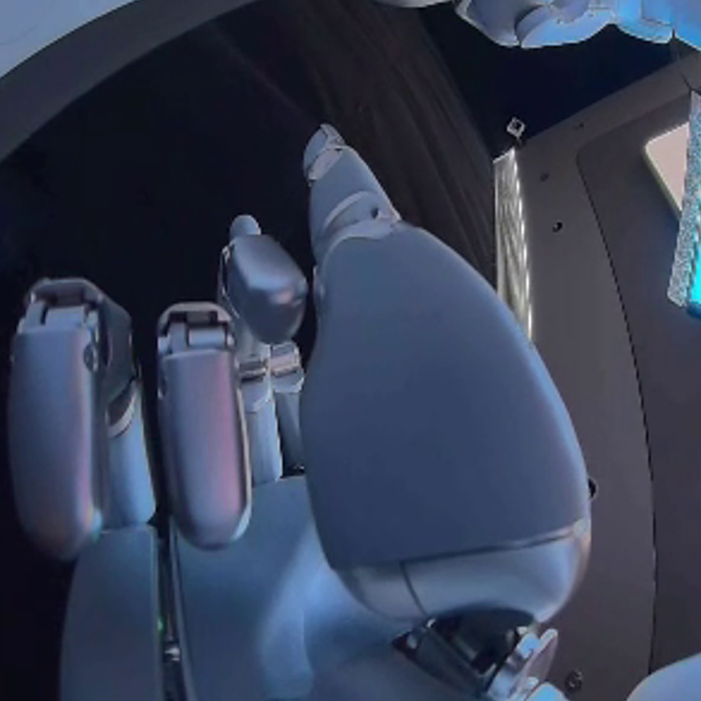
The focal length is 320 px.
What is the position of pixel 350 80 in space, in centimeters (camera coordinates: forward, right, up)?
(99.7, 0.8, 78.6)

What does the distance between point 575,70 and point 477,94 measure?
0.91m

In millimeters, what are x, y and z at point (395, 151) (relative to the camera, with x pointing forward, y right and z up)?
(1183, 191, 636)

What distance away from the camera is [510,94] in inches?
86.36

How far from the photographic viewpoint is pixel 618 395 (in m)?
1.14

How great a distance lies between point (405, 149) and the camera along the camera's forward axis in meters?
1.25

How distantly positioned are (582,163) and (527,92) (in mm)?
774

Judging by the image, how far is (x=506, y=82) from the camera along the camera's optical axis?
2.14 m

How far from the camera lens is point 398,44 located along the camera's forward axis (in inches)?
57.00

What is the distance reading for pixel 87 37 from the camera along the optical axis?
16.1 centimetres

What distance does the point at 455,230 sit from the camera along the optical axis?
5.013ft

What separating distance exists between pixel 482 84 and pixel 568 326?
185.5cm

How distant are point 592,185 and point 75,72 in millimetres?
2508

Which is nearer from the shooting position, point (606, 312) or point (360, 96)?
point (360, 96)

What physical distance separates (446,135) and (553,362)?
47.46 inches

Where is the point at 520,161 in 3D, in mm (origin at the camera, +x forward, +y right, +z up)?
(2302, 1465, 1225)

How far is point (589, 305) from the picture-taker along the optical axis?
1402 mm

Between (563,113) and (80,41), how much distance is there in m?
3.24

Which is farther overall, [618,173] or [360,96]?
[618,173]

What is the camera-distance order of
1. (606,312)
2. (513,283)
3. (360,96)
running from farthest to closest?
(513,283)
(606,312)
(360,96)

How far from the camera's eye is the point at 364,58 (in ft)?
3.67

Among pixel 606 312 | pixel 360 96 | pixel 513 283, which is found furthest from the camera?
pixel 513 283
